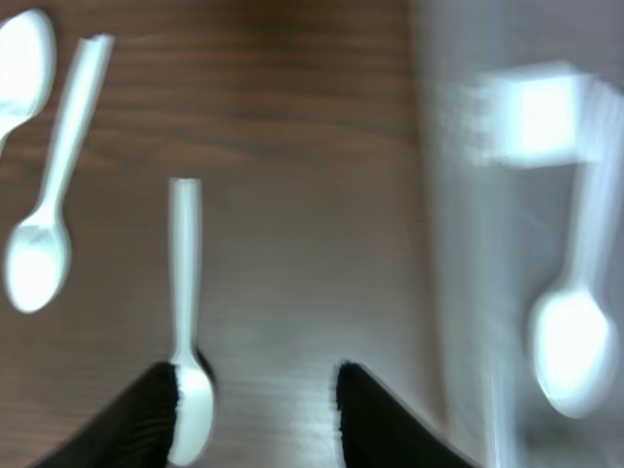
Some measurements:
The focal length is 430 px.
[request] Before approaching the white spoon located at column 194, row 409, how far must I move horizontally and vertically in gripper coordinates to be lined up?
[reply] left: 3.5 centimeters / down: 14.0 centimeters
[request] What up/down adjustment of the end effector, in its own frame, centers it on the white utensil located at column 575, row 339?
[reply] down: 8.4 centimeters
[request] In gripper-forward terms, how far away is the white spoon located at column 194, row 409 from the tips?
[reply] roughly 11.6 centimeters
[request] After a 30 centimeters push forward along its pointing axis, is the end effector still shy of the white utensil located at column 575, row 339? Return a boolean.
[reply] false
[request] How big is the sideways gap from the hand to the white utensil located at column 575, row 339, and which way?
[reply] right: 18.2 centimeters
